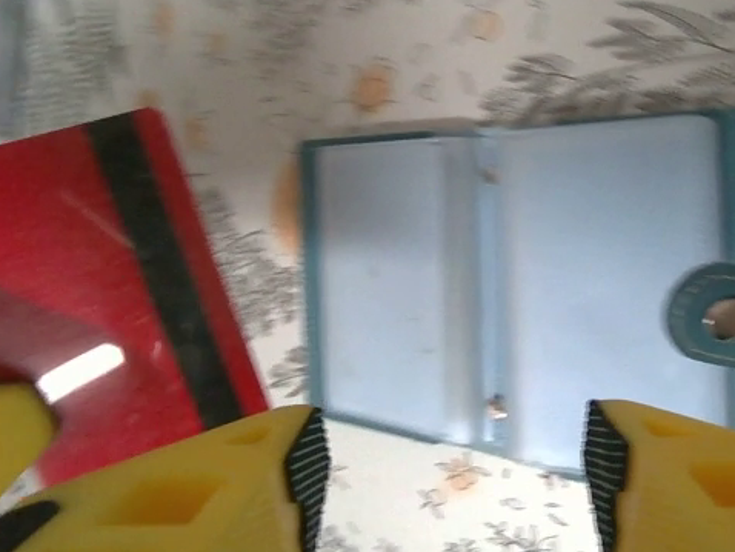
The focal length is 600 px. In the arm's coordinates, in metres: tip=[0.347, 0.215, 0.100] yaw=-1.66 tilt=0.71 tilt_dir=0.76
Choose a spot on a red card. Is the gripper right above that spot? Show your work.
Red card: at (93, 279)
Spot straight below the gripper: (617, 331)
Error right in the image ~ -0.091 m
Error up in the image ~ 0.019 m
Image right, in the arm's axes = (cos(yaw), sin(yaw)) = (cos(-1.66), sin(-1.66)) = (-0.089, -0.996)
Image up, in the arm's axes = (-sin(yaw), cos(yaw)) = (0.996, -0.089)
Move = error right * image right + error up * image up = -0.091 * (-0.089, -0.996) + 0.019 * (0.996, -0.089) = (0.027, 0.089) m
New position = tip + move = (0.347, 0.215) + (0.027, 0.089) = (0.374, 0.304) m
Length of the move = sqrt(0.027**2 + 0.089**2) = 0.093 m
Lined up (within 0.02 m)? 0.093 >= 0.02, so no
